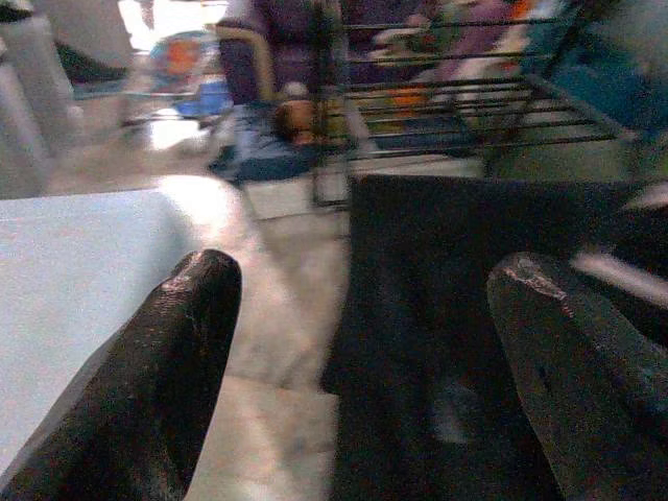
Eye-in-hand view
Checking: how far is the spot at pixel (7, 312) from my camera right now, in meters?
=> ~0.191 meters
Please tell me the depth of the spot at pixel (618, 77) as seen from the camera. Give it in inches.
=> ~39.8 inches
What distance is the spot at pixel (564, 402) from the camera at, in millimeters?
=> ~72 millimeters
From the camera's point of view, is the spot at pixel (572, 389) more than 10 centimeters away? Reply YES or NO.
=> NO
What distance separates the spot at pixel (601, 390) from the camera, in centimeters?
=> ~6.3 centimeters
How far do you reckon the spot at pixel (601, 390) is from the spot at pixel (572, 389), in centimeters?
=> ~0.7 centimeters
